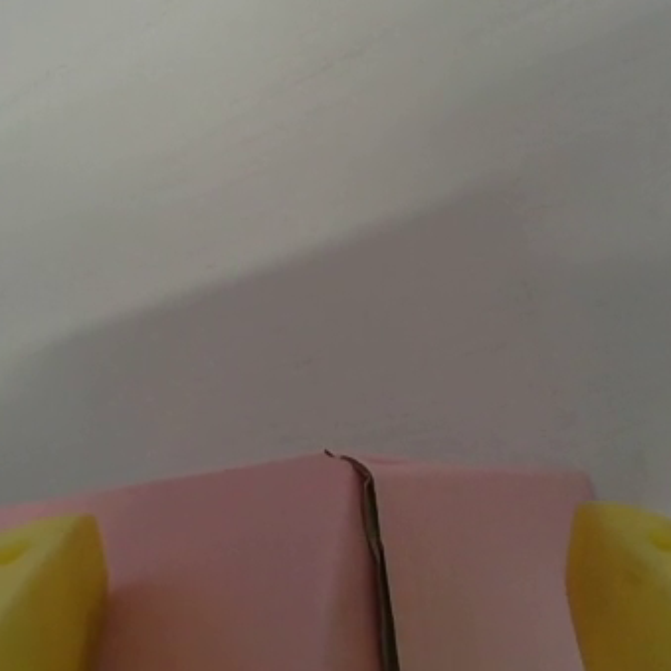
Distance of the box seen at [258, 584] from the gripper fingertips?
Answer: 1.0 cm.
